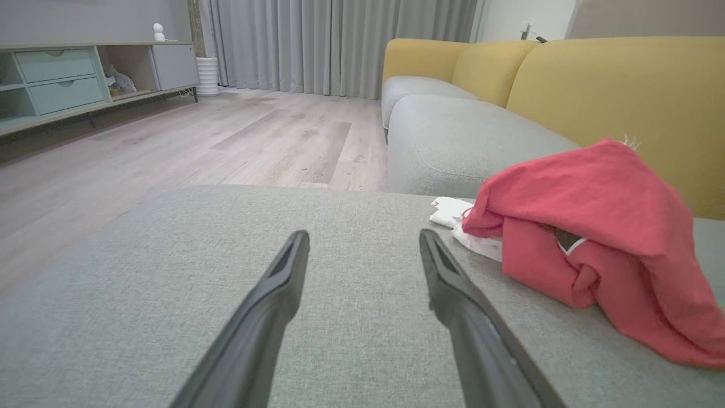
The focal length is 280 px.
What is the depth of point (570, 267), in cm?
20.5
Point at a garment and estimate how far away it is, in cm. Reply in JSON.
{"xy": [595, 237], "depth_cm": 18.1}
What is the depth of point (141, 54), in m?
1.877
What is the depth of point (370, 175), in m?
1.374
